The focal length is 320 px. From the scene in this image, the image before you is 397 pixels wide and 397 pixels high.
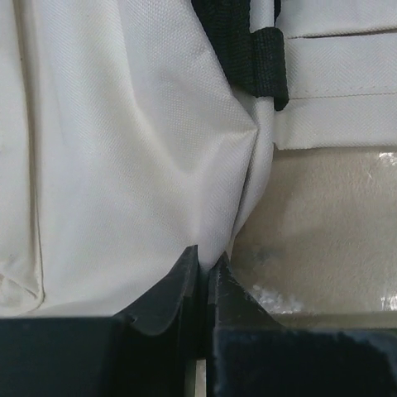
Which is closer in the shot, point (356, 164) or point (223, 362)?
point (223, 362)

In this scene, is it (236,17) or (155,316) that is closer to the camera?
(155,316)

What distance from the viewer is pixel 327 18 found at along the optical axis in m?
0.135

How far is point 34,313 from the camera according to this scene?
19.0 centimetres

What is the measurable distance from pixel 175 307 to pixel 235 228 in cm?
6.0

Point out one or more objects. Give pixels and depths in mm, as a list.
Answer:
- student bag (104, 149): 153 mm

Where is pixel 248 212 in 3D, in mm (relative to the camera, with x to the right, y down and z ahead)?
(21, 6, 135)

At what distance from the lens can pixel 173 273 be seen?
10.8 centimetres

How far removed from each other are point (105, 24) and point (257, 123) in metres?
0.084

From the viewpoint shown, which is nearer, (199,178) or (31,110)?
(199,178)

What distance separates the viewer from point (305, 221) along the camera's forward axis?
0.505 feet

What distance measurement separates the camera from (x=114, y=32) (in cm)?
14.9

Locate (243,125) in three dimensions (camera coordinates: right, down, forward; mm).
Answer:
(18, -29, 126)

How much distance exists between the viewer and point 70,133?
0.160 meters

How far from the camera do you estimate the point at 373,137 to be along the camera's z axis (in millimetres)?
135

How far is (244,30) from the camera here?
124mm

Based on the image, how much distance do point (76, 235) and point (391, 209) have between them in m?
0.152

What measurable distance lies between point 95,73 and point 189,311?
12.1cm
